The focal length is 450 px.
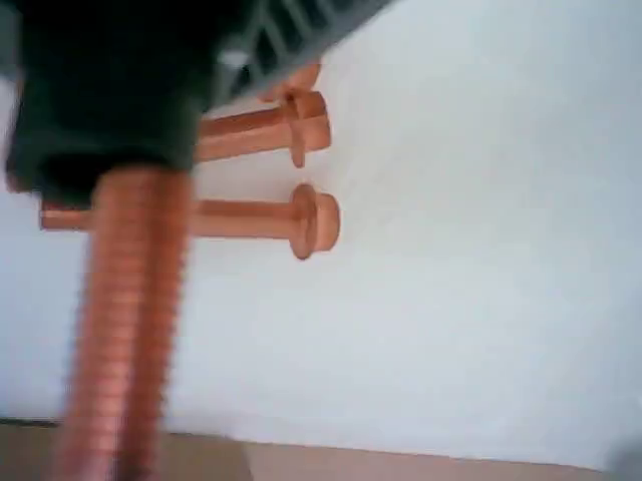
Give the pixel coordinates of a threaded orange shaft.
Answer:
(124, 322)

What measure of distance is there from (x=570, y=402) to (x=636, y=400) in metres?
0.025

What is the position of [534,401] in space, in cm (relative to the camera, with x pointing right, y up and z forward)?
(8.7, -6.6, 18.1)

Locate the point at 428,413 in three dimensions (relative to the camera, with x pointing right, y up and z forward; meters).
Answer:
(0.046, -0.072, 0.183)

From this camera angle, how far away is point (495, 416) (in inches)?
7.15

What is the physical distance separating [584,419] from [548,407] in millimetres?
14

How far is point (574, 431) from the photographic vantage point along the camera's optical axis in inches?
6.99

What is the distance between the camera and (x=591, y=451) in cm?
17.5

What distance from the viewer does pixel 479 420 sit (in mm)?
182

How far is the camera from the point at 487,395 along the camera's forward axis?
18.2 centimetres

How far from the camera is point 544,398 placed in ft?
0.593

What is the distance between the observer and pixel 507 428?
0.595 feet

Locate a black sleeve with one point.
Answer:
(99,111)

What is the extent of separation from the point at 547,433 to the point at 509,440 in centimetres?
1.5

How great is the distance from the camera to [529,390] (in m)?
0.181
